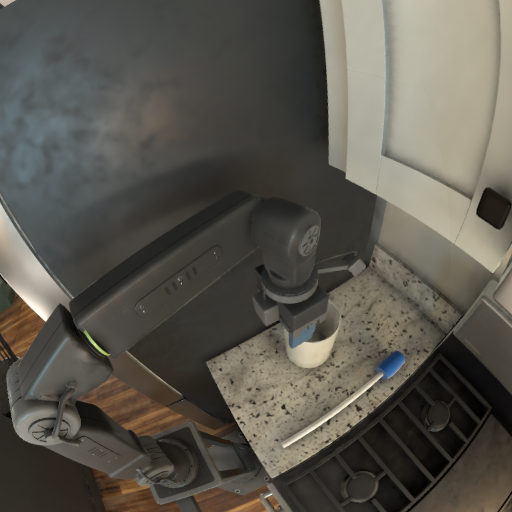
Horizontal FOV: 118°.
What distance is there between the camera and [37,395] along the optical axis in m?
0.131

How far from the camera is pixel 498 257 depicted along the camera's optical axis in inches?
6.35

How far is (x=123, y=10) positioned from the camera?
16.2 centimetres

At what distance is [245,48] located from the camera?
0.268 metres

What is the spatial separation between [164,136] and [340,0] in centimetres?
30.2

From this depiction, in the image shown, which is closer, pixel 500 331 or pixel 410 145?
pixel 410 145

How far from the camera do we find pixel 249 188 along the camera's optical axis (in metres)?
0.418

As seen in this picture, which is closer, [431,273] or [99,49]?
[99,49]

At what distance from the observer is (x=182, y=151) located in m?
0.324

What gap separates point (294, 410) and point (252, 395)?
0.371 ft

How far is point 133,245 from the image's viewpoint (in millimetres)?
366

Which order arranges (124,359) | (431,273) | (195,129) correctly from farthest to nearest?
(431,273) > (124,359) > (195,129)

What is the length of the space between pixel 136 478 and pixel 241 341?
0.473 m

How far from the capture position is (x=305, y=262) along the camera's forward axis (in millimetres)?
258

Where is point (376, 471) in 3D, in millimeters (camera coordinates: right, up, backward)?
(273, -488, -363)

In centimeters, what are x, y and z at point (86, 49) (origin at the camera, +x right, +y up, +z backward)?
(-20.4, 24.8, -17.3)

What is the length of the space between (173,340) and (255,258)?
10.92 inches

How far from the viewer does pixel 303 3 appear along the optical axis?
0.803 ft

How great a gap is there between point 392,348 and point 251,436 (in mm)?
440

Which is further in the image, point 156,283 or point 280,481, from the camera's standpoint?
point 280,481

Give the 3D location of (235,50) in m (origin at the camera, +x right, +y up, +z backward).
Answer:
(-0.029, 0.289, -0.265)

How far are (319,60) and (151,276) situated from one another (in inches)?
16.75

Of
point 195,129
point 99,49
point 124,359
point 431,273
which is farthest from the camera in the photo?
point 431,273
